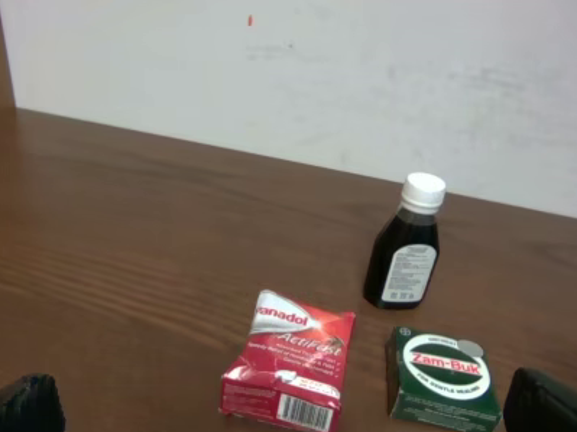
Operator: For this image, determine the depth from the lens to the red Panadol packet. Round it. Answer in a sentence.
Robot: As far as I can tell, the red Panadol packet is 27 cm from the camera.
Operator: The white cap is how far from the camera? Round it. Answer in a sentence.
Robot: From the lens, the white cap is about 34 cm away.
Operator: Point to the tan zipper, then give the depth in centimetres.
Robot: There isn't a tan zipper in this view.
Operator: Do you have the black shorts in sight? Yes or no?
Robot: no
